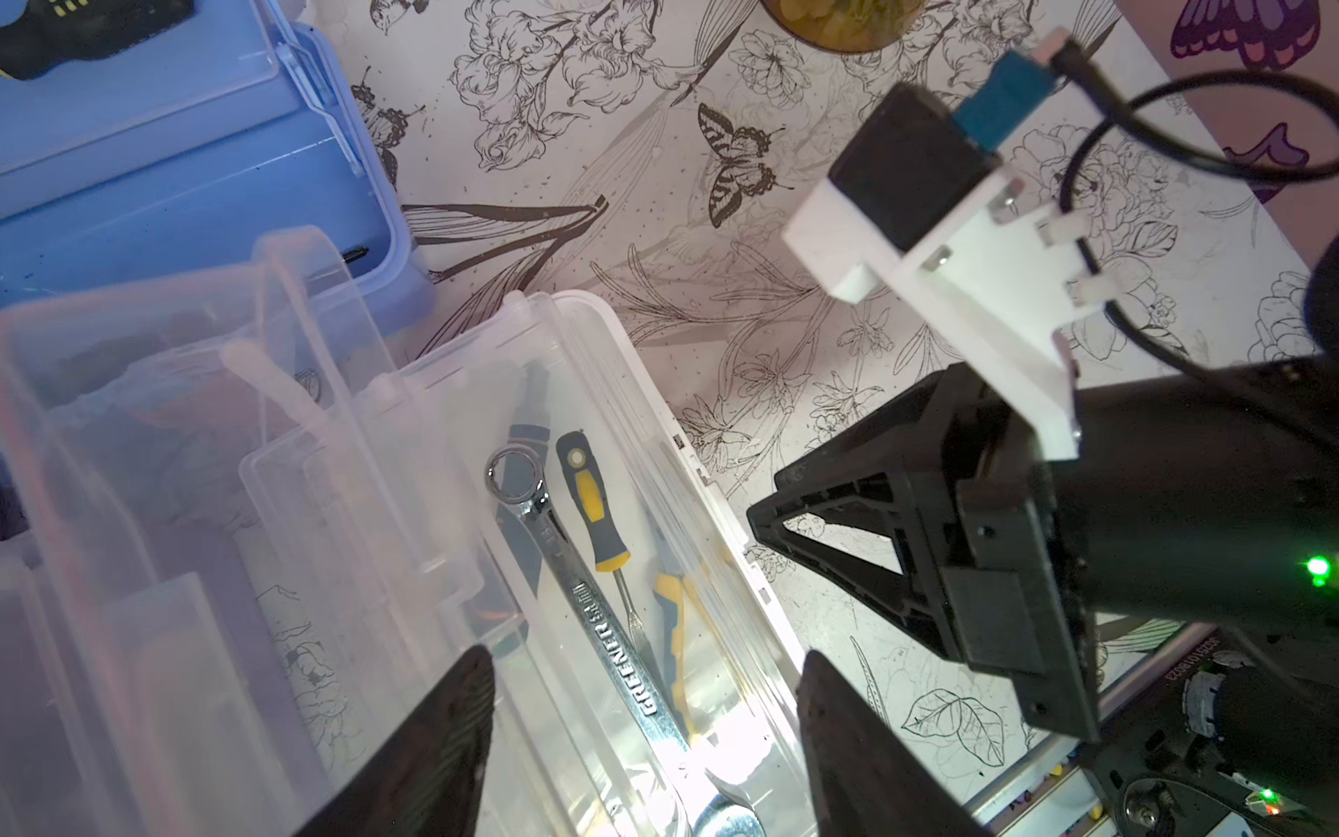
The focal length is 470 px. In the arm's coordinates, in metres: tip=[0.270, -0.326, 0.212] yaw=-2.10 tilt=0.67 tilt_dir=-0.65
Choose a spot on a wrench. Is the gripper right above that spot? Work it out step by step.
Wrench: at (579, 579)
Spot straight below the gripper: (622, 568)
Error right in the image ≈ -0.024 m
Error up in the image ≈ -0.003 m
Image right, in the arm's axes = (cos(yaw), sin(yaw)) = (cos(-2.10), sin(-2.10)) = (-0.505, -0.863)
Image up, in the arm's axes = (-sin(yaw), cos(yaw)) = (0.863, -0.505)
Move = error right × image right + error up × image up = -0.024 × (-0.505, -0.863) + (-0.003) × (0.863, -0.505) = (0.010, 0.022) m
Target = tip + move = (0.270, -0.326) + (0.010, 0.022) = (0.280, -0.304) m
Length of the move = √(0.010² + 0.022²) = 0.024 m
Lined up (within 0.02 m)? 0.024 ≥ 0.02, so no
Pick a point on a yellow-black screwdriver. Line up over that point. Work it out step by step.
Yellow-black screwdriver: at (590, 499)
Spot straight below the gripper: (622, 568)
Error right in the image ≈ -0.019 m
Error up in the image ≈ 0.038 m
Image right, in the arm's axes = (cos(yaw), sin(yaw)) = (cos(-2.10), sin(-2.10)) = (-0.505, -0.863)
Image up, in the arm's axes = (-sin(yaw), cos(yaw)) = (0.863, -0.505)
Move = error right × image right + error up × image up = -0.019 × (-0.505, -0.863) + 0.038 × (0.863, -0.505) = (0.042, -0.003) m
Target = tip + move = (0.270, -0.326) + (0.042, -0.003) = (0.312, -0.329) m
Length of the move = √(0.042² + (-0.003)²) = 0.042 m
Already lined up (within 0.02 m)? 0.042 ≥ 0.02, so no
